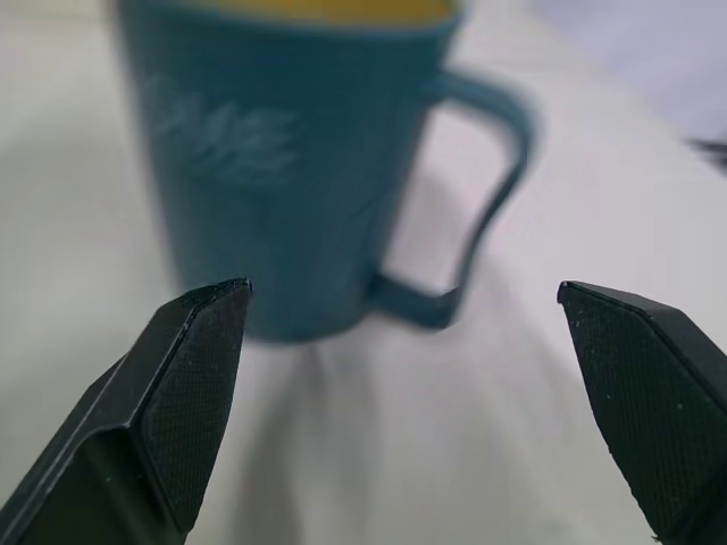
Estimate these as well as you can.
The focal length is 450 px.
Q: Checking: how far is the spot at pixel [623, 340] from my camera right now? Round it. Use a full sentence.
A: The estimated depth of the spot at pixel [623, 340] from the camera is 8cm.
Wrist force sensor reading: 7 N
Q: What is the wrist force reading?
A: The wrist force sensor reads 7 N.
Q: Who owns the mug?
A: I can't tell from the photo who owns the mug.
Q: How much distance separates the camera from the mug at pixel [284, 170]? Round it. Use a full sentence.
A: Relative to the camera, the mug at pixel [284, 170] sits at a depth of 9cm.
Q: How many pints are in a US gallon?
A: 8 pints
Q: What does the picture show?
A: A blurry blue-green object with a handle stands on a white surface, with two dark gripper fingers in the foreground.
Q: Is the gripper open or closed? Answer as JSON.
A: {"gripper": "open"}
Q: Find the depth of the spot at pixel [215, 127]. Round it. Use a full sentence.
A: Measured from the camera, the spot at pixel [215, 127] is 8cm away.
